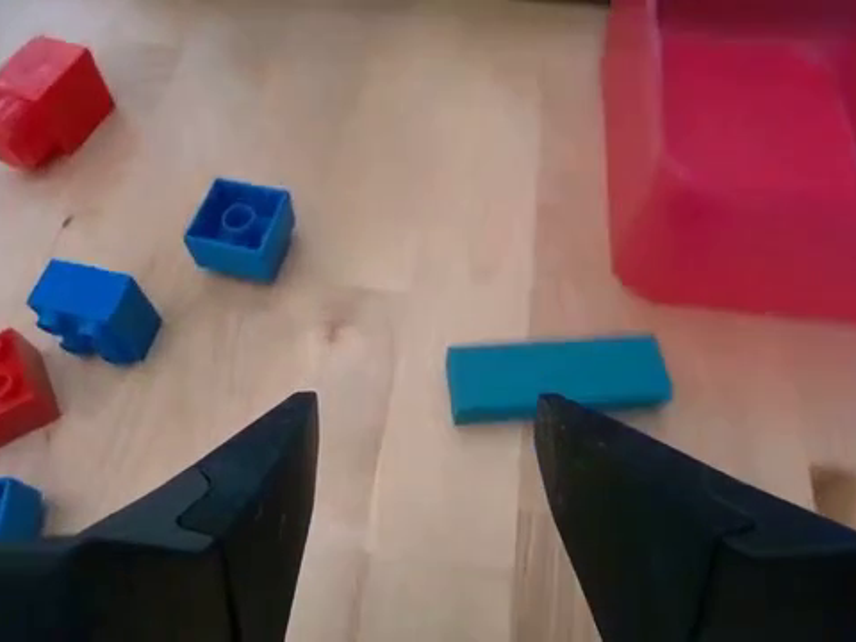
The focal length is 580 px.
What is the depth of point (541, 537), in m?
0.181
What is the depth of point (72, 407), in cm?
20.8
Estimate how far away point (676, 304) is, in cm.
21.8
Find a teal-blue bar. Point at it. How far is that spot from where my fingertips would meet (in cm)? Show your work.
Where the fingertips would meet: at (423, 428), depth ≈ 11.0 cm
Teal-blue bar: at (559, 378), depth ≈ 19.2 cm
Forward = object depth − fingertip depth = 19.2 − 11.0 = 8.2 cm
Right of the fingertips ≈ 5.3 cm
Down from the fingertips ≈ -0.2 cm
Straight-line distance = √(forward² + right² + down²) = √(8.2² + 5.3² + (-0.2)²) = 9.8 cm
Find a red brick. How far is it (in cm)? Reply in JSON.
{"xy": [45, 102], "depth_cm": 25.0}
